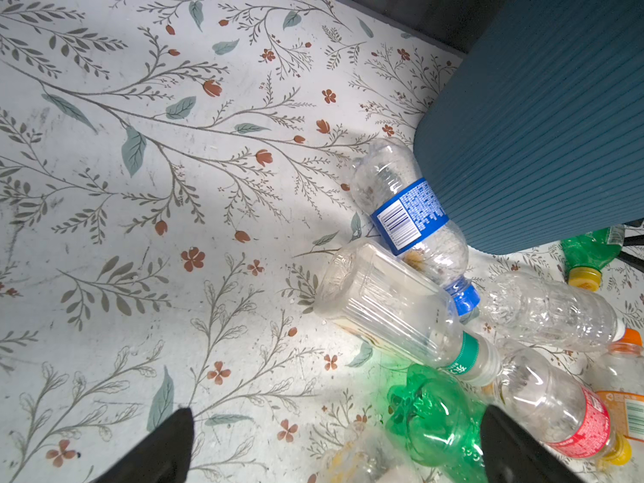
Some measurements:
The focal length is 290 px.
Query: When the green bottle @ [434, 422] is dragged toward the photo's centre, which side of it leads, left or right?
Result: left
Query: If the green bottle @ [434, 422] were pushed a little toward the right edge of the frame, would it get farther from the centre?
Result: yes
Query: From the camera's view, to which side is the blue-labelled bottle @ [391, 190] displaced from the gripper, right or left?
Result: right
